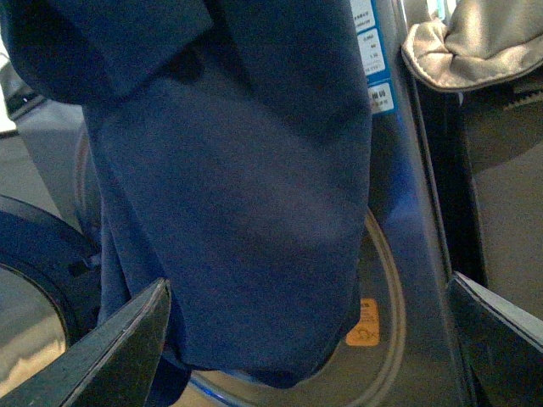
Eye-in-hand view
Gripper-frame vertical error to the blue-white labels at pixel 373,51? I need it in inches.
up: 1.8
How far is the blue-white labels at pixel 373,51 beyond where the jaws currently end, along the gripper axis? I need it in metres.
0.183
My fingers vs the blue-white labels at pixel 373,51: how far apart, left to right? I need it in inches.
right: 2.5
